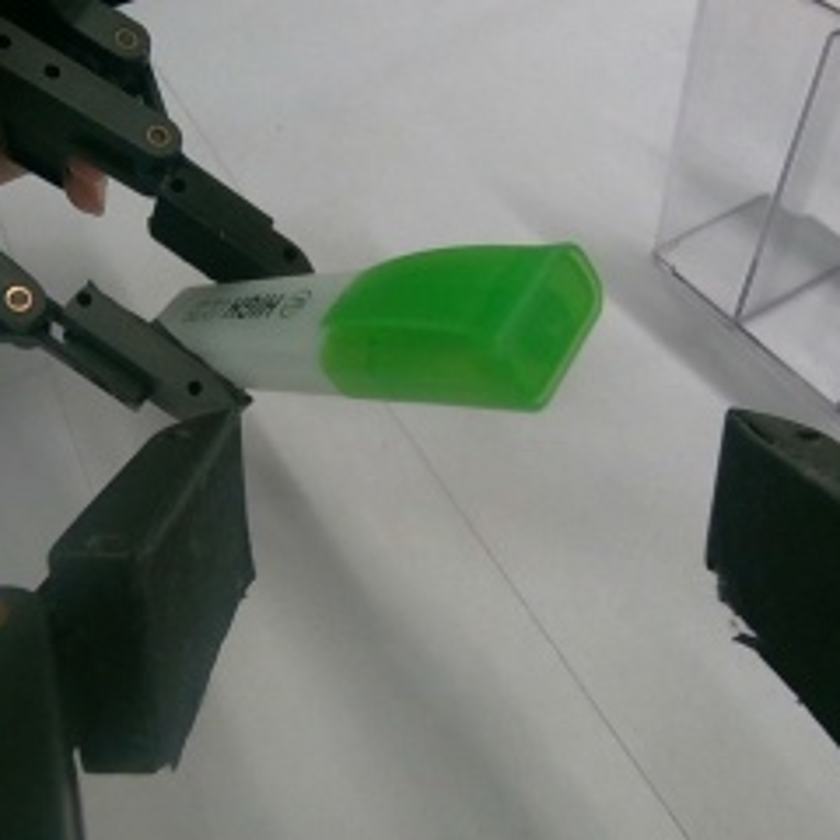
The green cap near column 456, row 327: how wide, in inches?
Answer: It measures about 1in.
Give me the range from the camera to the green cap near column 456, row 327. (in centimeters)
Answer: Roughly 11cm from the viewpoint.
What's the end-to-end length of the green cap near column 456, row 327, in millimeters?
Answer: Somewhere around 43mm.
